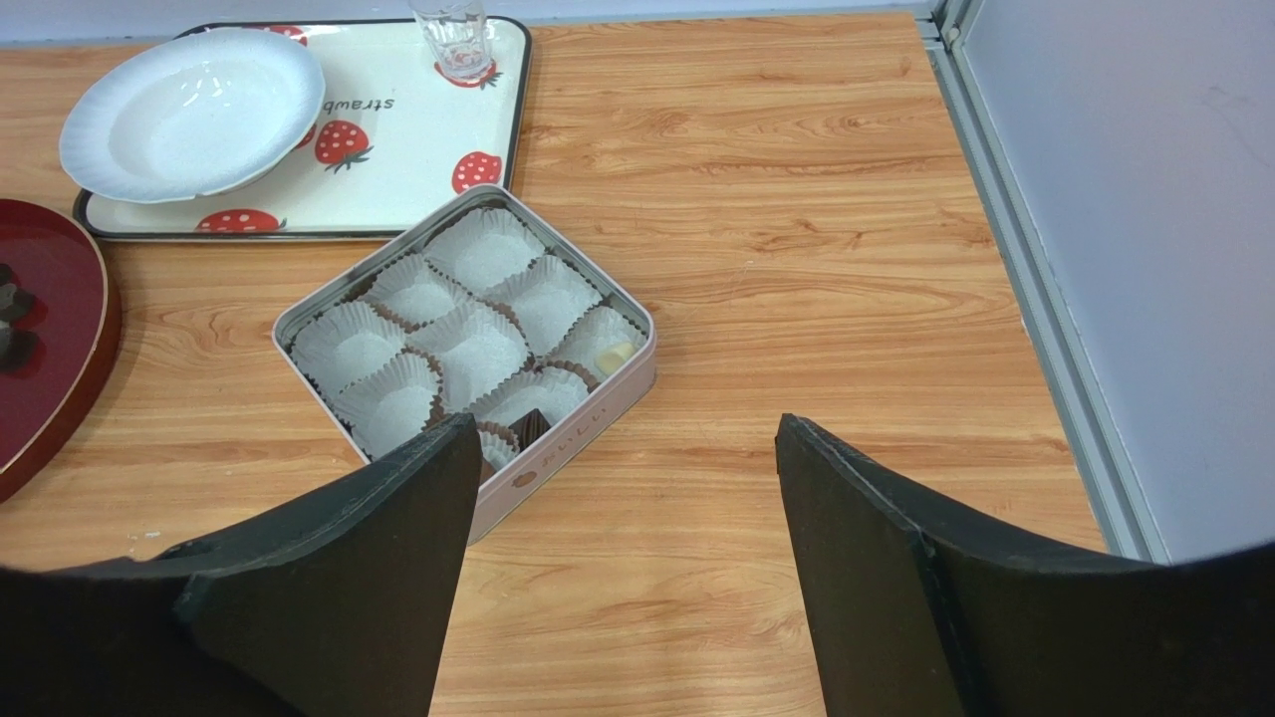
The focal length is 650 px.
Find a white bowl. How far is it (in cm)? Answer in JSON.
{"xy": [183, 125], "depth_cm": 55.4}
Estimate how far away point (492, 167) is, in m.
0.535
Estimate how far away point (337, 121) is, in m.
0.572
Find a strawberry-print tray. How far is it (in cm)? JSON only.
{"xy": [409, 140], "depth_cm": 55.5}
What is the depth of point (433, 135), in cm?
55.7
